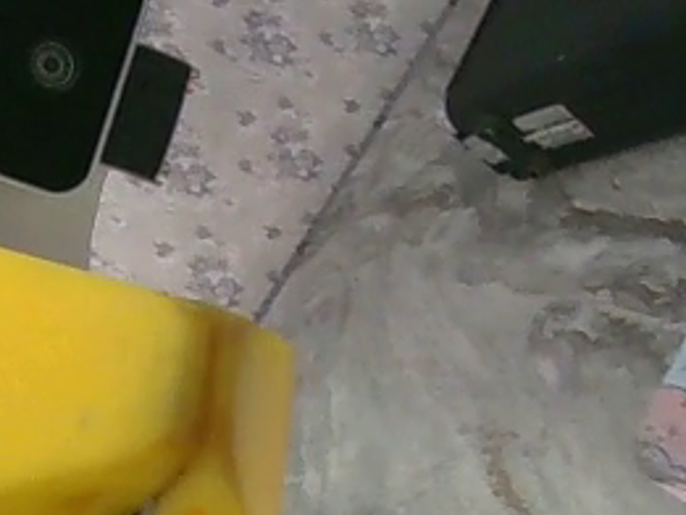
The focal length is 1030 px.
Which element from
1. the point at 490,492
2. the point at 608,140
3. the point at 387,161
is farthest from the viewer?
the point at 387,161

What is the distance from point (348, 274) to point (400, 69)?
21.0 centimetres

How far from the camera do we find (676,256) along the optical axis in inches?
16.89

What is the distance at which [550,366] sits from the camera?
450 millimetres

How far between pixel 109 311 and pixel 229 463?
0.019 m

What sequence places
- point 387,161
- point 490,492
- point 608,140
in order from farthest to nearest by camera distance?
point 387,161
point 608,140
point 490,492

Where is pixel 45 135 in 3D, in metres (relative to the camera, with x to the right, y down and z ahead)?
(-0.046, -0.019, 0.158)

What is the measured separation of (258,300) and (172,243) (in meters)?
0.078

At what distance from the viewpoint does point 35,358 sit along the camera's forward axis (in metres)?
0.090

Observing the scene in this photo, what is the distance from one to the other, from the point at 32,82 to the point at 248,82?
0.608 m

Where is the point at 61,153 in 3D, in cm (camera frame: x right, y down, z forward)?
(-4.4, -1.6, 15.9)

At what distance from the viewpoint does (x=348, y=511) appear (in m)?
0.505

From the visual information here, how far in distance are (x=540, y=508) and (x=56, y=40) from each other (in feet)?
0.990

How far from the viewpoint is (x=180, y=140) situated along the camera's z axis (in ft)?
2.420

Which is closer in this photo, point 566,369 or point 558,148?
point 566,369

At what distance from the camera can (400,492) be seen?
0.480 m

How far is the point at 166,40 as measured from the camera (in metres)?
0.732

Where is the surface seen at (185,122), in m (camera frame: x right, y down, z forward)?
(-0.113, -0.096, 0.739)

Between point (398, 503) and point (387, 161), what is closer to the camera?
point (398, 503)

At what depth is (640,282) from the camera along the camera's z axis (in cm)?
43.7

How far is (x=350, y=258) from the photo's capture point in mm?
675

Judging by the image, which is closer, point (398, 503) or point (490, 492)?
point (490, 492)

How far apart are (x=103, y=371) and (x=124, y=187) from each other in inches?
25.40
